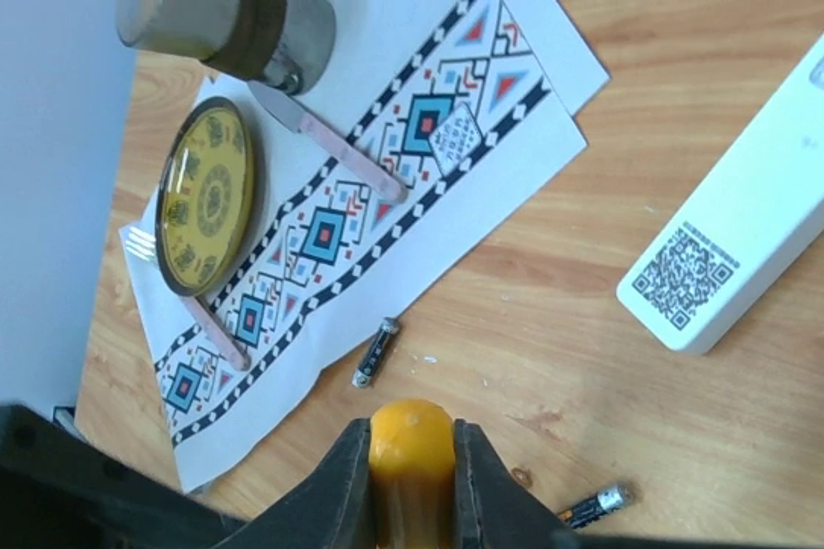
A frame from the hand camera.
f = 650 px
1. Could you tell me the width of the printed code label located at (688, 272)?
2.7 centimetres
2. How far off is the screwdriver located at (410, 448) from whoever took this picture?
12.2 centimetres
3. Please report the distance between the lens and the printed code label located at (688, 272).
21.6 centimetres
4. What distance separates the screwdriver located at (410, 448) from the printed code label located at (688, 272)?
14.0 centimetres
